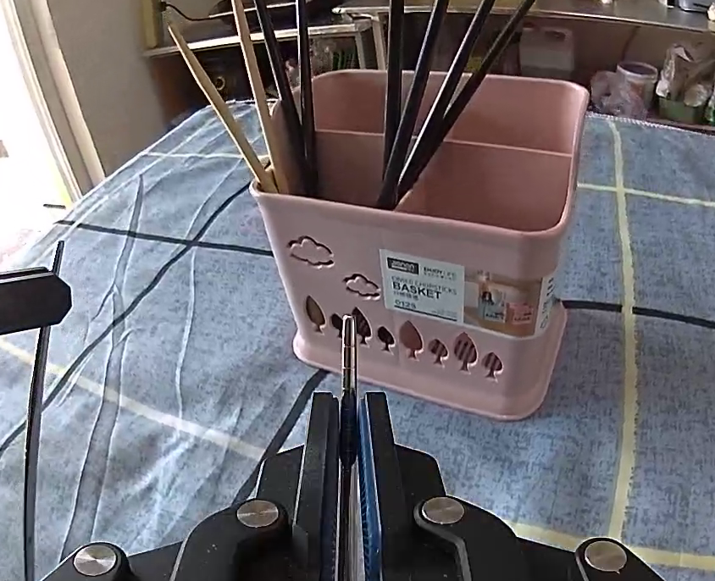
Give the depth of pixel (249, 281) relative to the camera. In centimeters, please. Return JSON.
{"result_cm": 36}
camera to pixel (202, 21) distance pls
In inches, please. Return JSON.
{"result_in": 58}
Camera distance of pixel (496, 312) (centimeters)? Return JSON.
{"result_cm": 22}
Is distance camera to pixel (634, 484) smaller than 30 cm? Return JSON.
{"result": true}
